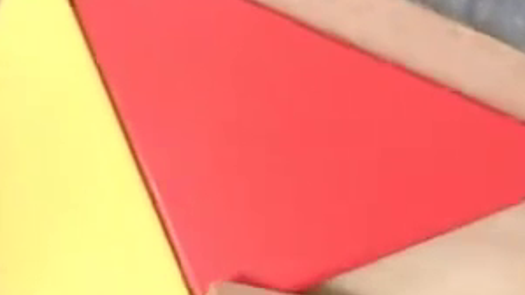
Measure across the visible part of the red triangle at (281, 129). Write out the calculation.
True size ≈ 4.4 cm
Edges: (214, 282), (323, 36)
Size in pixels = sqrt((323 - 214)^2 + (282 - 36)^2) = 269 px
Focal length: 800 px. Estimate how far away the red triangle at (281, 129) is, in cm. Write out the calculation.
Depth = focal length * true size / size in pixels = 800 * 4.4 / 269 = 13.1 cm
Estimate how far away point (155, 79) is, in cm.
12.9
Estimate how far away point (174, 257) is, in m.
0.132
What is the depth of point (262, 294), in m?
0.128
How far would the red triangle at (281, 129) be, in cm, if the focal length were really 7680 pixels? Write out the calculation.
Depth = focal length * true size / size in pixels = 7680 * 4.4 / 269 = 125.6 cm
